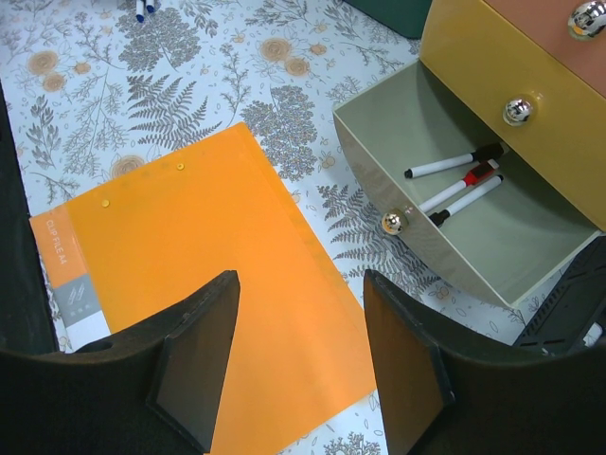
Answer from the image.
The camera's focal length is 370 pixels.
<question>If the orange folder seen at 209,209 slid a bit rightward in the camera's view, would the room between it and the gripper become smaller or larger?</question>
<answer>smaller</answer>
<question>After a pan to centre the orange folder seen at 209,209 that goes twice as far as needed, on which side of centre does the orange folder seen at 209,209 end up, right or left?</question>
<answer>right</answer>
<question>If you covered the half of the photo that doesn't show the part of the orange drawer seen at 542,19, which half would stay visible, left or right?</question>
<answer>right</answer>
